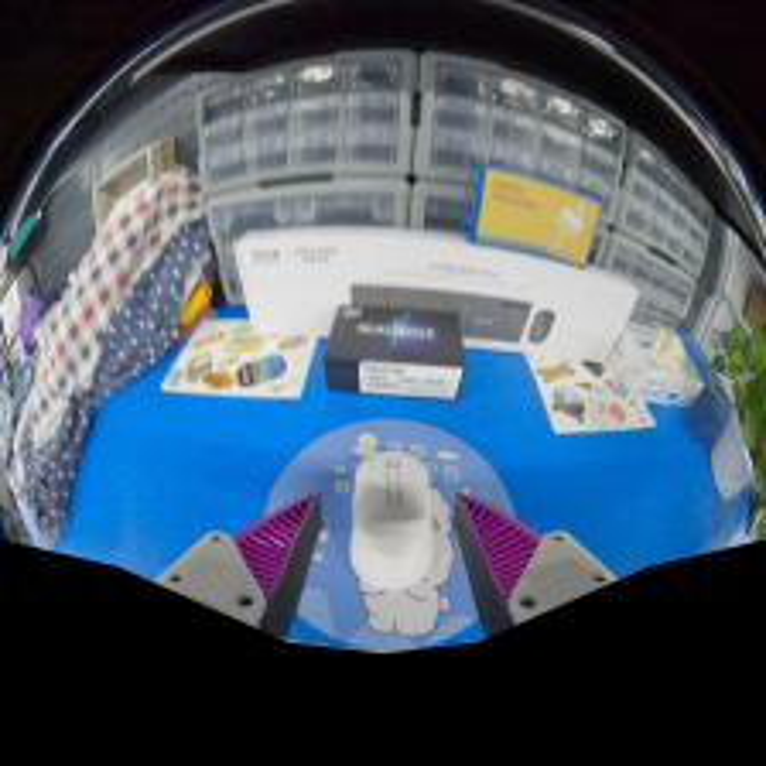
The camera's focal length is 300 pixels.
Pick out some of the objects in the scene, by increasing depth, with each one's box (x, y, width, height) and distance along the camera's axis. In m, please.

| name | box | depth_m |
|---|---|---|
| round blue mouse pad | [267, 421, 246, 232] | 0.174 |
| white computer mouse | [349, 451, 85, 137] | 0.180 |
| yellow and blue box | [465, 164, 137, 99] | 0.245 |
| black box | [325, 308, 140, 92] | 0.300 |
| clear plastic storage drawer | [410, 181, 55, 52] | 0.309 |
| clear plastic storage drawer | [205, 181, 205, 123] | 0.317 |
| sticker sheet | [527, 356, 130, 78] | 0.326 |
| white keyboard box | [236, 226, 403, 136] | 0.329 |
| sticker sheet | [161, 318, 154, 82] | 0.362 |

